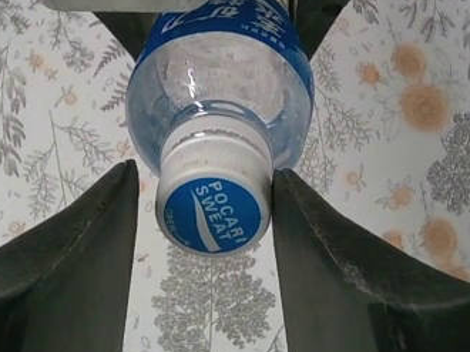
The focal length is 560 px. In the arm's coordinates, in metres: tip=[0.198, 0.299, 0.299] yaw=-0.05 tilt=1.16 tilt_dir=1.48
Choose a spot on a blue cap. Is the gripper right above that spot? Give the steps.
Blue cap: pixel (211, 193)
Where the gripper would land: (204, 179)
Gap right in the image: about 0.000 m
Gap up in the image: about -0.005 m
Image right, in the arm's axes = (cos(yaw), sin(yaw)) = (cos(-0.05), sin(-0.05)) = (0.999, -0.050)
Image up, in the arm's axes = (-sin(yaw), cos(yaw)) = (0.050, 0.999)
Move = gap right * image right + gap up * image up = 0.000 * (0.999, -0.050) + (-0.005) * (0.050, 0.999) = (0.000, -0.005) m
Goal = tip + move = (0.198, 0.299) + (0.000, -0.005) = (0.198, 0.294) m
Distance to move = sqrt(0.000^2 + (-0.005)^2) = 0.005 m
Lined up (within 0.02 m)? 0.005 < 0.02, so yes
